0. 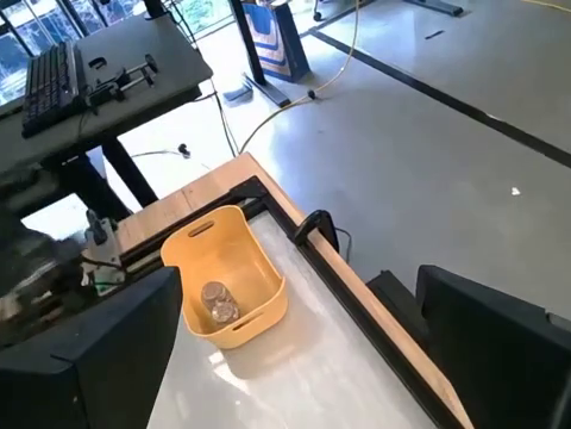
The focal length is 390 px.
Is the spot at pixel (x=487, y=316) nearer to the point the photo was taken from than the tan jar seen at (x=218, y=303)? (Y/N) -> Y.
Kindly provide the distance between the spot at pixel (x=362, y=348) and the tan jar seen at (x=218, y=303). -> Somewhere around 8.0 inches.
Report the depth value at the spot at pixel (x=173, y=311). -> About 3.8 inches from the camera.
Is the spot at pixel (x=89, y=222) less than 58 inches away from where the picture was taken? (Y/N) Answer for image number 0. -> Y.
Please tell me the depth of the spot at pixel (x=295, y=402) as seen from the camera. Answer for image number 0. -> The depth is 19.2 inches.
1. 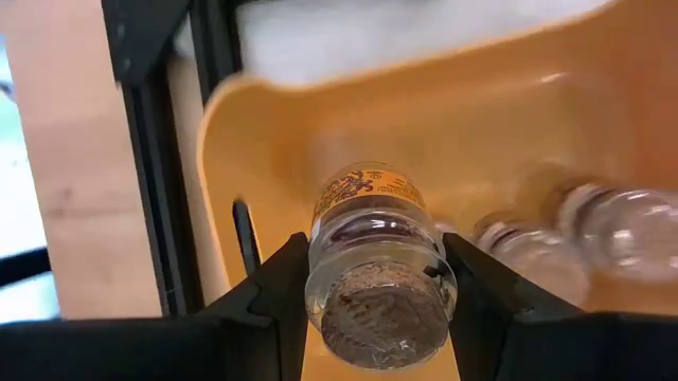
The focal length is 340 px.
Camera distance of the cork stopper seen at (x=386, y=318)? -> It's roughly 2.8 inches from the lens.
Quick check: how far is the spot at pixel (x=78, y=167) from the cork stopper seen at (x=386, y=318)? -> Around 10.8 inches.
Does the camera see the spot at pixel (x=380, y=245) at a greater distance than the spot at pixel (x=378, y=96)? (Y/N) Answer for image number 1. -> N.
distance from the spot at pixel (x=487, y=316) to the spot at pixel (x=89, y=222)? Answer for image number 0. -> Looks like 31.9 inches.
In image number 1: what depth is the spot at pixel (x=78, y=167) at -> Depth: 9.8 inches.
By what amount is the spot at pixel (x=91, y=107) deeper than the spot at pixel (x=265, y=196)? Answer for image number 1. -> Roughly 2.4 inches farther from the camera.
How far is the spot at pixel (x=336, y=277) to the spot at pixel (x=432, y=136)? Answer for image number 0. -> Straight line: 65.2 inches.
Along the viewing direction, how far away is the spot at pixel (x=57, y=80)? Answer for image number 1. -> Somewhere near 9.6 inches.
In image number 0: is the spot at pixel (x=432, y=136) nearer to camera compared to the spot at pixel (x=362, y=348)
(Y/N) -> N.
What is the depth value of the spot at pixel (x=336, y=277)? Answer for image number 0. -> Close to 22.8 inches.
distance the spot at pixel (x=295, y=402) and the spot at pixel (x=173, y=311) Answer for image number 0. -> approx 17.5 inches
